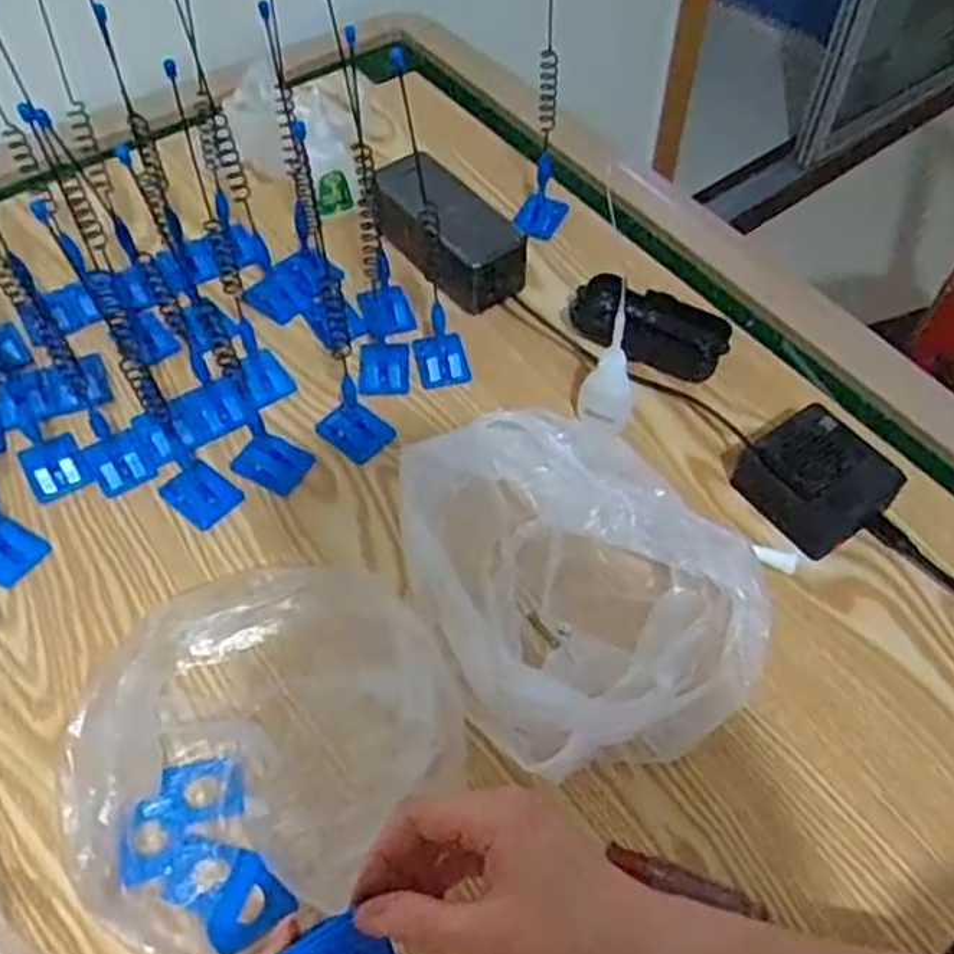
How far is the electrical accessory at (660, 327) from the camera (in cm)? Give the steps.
Opposite edges: (577, 288), (726, 354)
True span ≈ 11.6 cm
Apparent span = √((726 - 577)² + (354 - 288)²) = 163 px
Focal length ≈ 870 px
Distance = focal length × true span / apparent span = 870 × 11.6 / 163 = 61.9 cm
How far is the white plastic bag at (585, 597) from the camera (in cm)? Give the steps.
Opposite edges: (412, 594), (768, 594)
True span ≈ 19.9 cm
Apparent span = 768 - 412 = 356 px
Distance = focal length × true span / apparent span = 870 × 19.9 / 356 = 48.6 cm
